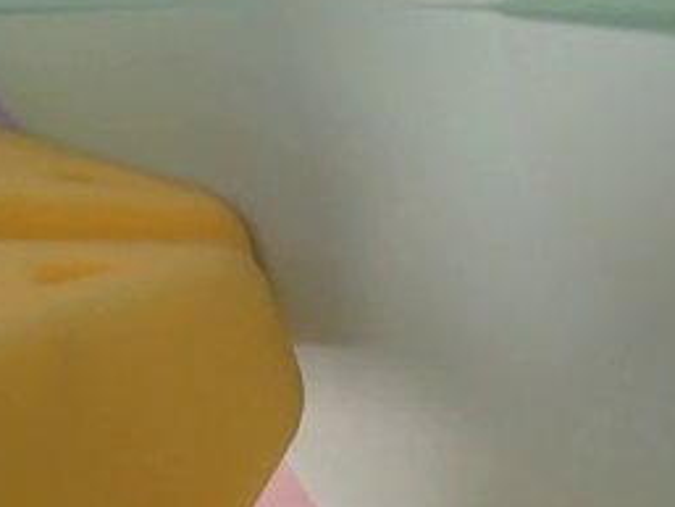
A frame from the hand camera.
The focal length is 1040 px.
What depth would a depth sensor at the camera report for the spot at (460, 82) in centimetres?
7.3cm

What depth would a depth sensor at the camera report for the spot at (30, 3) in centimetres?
10.8cm

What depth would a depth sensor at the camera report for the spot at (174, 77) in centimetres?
9.5cm

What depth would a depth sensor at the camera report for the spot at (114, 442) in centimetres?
6.7cm

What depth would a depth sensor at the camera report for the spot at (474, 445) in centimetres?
8.3cm

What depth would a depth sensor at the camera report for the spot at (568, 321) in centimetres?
7.3cm

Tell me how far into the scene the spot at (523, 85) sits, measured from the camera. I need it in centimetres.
7.0cm

